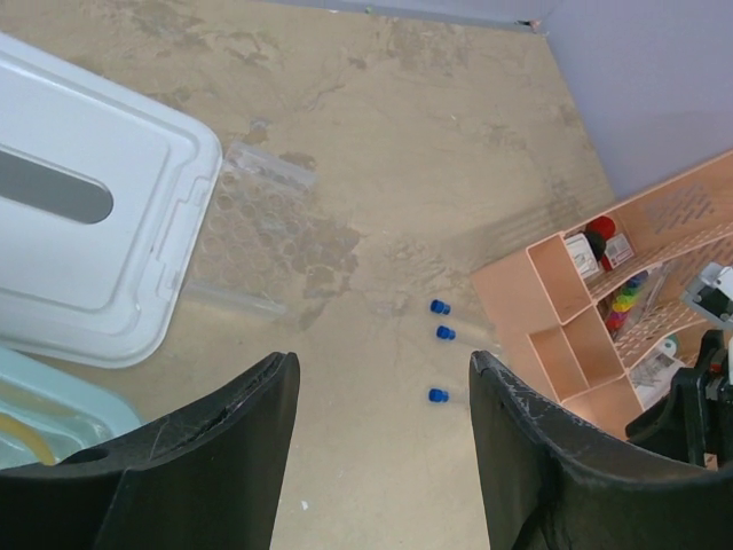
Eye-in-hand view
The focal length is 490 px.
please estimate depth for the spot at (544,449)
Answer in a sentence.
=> As far as I can tell, the spot at (544,449) is 7.3 centimetres from the camera.
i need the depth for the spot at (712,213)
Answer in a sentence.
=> The distance from the camera to the spot at (712,213) is 59.8 centimetres.
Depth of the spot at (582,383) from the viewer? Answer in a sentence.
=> In camera coordinates, the spot at (582,383) has a depth of 50.0 centimetres.
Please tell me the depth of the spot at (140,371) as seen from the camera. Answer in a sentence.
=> The spot at (140,371) has a depth from the camera of 36.3 centimetres.
